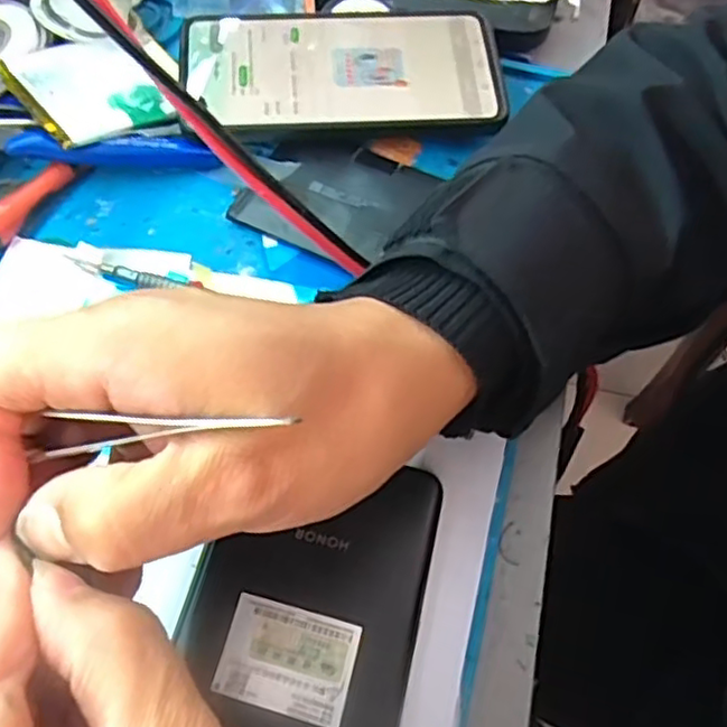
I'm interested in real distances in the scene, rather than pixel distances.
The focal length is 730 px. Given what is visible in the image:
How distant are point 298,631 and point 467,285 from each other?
0.398ft

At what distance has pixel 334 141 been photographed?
0.333 m

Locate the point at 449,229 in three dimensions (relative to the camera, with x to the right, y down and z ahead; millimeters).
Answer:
(24, -38, 207)

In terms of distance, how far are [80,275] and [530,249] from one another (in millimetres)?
194

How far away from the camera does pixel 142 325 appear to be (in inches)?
6.39

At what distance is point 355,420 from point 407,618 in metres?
0.097

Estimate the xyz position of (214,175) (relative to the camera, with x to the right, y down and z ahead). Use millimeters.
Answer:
(-69, -86, 327)

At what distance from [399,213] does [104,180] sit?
0.136 meters

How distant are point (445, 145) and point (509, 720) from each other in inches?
9.57

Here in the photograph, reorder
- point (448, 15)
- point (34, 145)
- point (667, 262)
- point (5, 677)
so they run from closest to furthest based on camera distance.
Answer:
point (5, 677)
point (667, 262)
point (34, 145)
point (448, 15)

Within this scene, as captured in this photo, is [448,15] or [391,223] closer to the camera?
[391,223]

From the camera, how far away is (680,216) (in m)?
0.245

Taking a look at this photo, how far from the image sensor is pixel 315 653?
9.02 inches

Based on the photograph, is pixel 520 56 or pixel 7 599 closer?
pixel 7 599

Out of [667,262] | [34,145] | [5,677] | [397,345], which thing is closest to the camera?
[5,677]

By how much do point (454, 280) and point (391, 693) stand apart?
128 millimetres

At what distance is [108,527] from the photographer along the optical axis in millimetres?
151

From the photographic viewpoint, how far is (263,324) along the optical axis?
17.2 centimetres

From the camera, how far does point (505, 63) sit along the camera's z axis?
376mm

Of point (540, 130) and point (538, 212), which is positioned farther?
point (540, 130)

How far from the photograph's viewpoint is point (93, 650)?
0.482ft

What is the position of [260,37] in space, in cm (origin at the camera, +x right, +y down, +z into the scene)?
(-5.0, -15.7, 34.5)

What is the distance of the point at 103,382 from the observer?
161 millimetres
